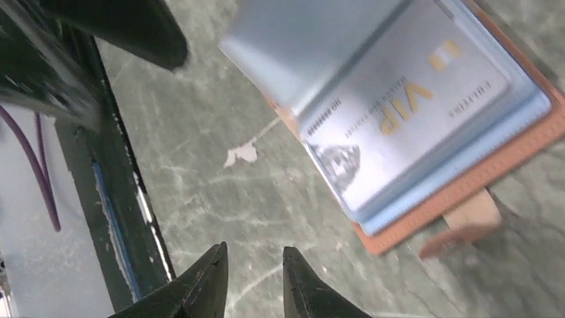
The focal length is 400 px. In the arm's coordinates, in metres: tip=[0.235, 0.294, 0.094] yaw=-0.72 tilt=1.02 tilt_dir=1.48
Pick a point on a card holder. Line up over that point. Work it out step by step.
Card holder: pixel (559, 122)
Where the gripper would land: (358, 230)
Gap right in the image ≈ 0.080 m
Gap up in the image ≈ 0.049 m
Image right, in the arm's axes = (cos(yaw), sin(yaw)) = (cos(-0.72), sin(-0.72)) = (0.752, -0.659)
Image up, in the arm's axes = (-sin(yaw), cos(yaw)) = (0.659, 0.752)
Move = gap right · image right + gap up · image up = 0.080 · (0.752, -0.659) + 0.049 · (0.659, 0.752) = (0.092, -0.016) m
Target = tip + move = (0.235, 0.294) + (0.092, -0.016) = (0.327, 0.278) m
Length of the move = √(0.092² + (-0.016)²) = 0.093 m
Already lined up (within 0.02 m)? 0.093 ≥ 0.02, so no
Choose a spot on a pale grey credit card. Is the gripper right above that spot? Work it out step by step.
Pale grey credit card: pixel (423, 81)
Where the gripper would land: (358, 230)
Gap right in the image ≈ 0.034 m
Gap up in the image ≈ 0.068 m
Image right, in the arm's axes = (cos(yaw), sin(yaw)) = (cos(-0.72), sin(-0.72)) = (0.752, -0.659)
Image up, in the arm's axes = (-sin(yaw), cos(yaw)) = (0.659, 0.752)
Move = gap right · image right + gap up · image up = 0.034 · (0.752, -0.659) + 0.068 · (0.659, 0.752) = (0.070, 0.029) m
Target = tip + move = (0.235, 0.294) + (0.070, 0.029) = (0.305, 0.323) m
Length of the move = √(0.070² + 0.029²) = 0.076 m
Lined up (within 0.02 m)? 0.076 ≥ 0.02, so no
